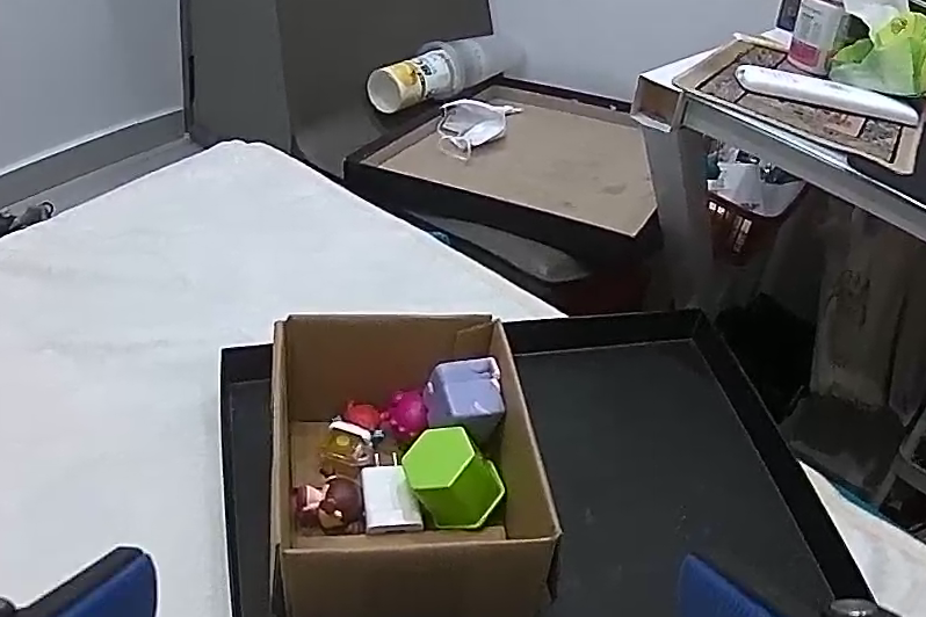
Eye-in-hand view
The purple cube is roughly 2.0in across.
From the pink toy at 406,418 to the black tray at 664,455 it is 8.0in.
